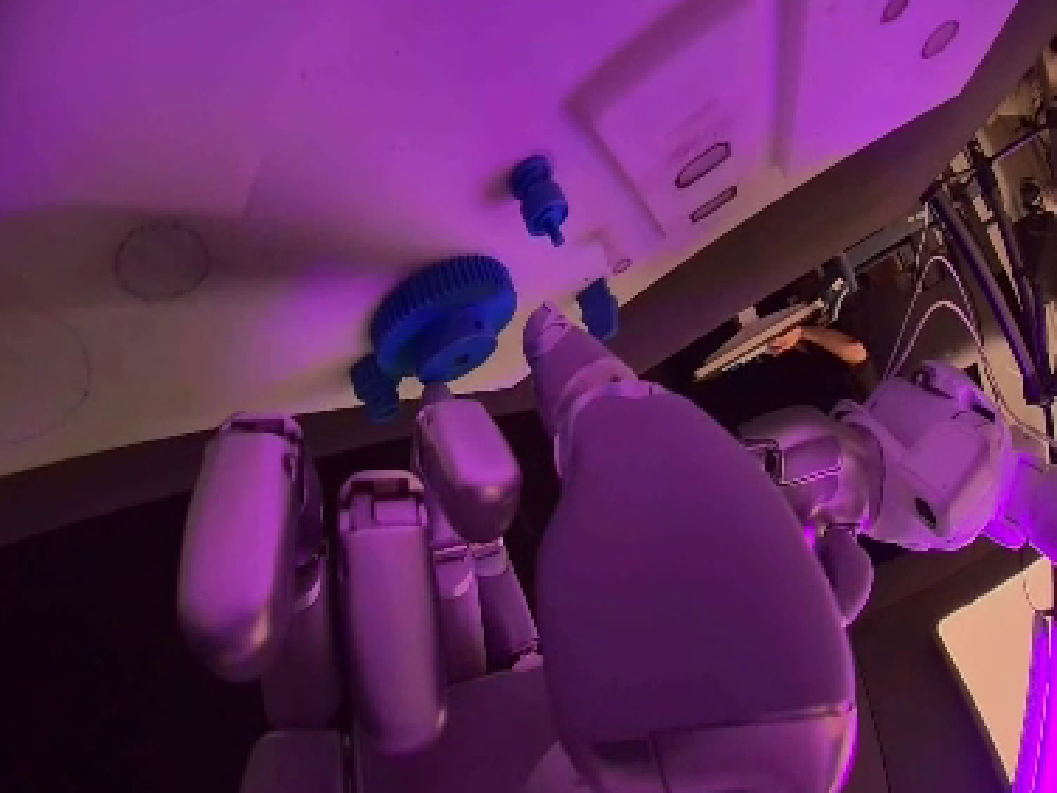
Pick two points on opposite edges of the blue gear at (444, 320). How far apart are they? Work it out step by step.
Physical size ~ 5.7 cm
Endpoints: (374, 356), (512, 287)
Apparent size = sqrt((512 - 374)**2 + (356 - 287)**2) = 154 px
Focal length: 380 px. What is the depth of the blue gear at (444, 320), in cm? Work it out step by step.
Depth = focal length * physical size / apparent size = 380 * 5.7 / 154 = 14.1 cm
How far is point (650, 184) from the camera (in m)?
0.12
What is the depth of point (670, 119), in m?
0.09
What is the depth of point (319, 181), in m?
0.07
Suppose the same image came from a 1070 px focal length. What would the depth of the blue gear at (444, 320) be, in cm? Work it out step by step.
Depth = focal length * physical size / apparent size = 1070 * 5.7 / 154 = 39.6 cm
